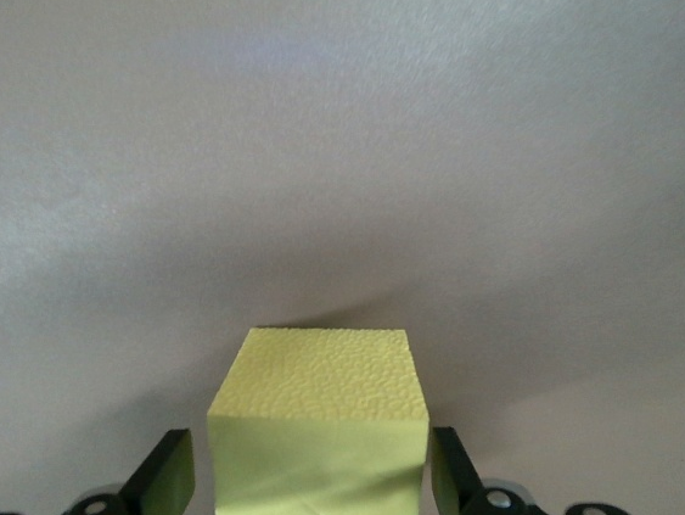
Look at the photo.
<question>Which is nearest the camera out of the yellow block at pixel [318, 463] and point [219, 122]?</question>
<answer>In the comparison between the yellow block at pixel [318, 463] and point [219, 122], the closer to the camera is the yellow block at pixel [318, 463].</answer>
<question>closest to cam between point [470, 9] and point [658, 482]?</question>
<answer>Between point [470, 9] and point [658, 482], the one more in the foreground is point [470, 9].</answer>
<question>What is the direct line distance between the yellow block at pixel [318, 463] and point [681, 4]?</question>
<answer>As the crow flies, the yellow block at pixel [318, 463] to point [681, 4] is 0.182 m.</answer>
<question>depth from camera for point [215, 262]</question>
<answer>In this image, the depth of point [215, 262] is roughly 0.175 m.</answer>
